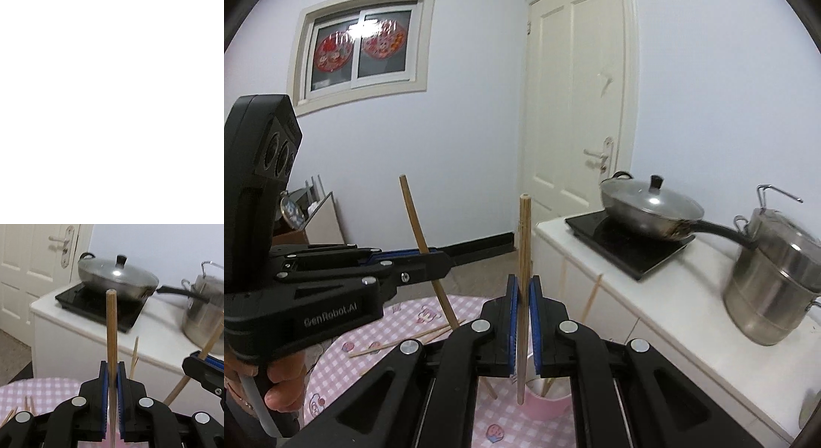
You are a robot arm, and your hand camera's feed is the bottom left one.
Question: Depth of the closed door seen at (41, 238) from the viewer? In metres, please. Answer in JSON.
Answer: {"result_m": 0.942}

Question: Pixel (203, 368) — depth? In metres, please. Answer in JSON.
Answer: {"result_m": 0.125}

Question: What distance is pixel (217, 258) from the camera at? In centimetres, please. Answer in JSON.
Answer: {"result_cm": 69.5}

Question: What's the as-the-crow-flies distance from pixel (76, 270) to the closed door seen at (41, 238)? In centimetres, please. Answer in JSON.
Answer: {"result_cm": 32.8}

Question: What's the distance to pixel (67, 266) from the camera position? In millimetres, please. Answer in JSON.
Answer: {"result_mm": 977}

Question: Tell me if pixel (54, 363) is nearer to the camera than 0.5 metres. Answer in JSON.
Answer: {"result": false}

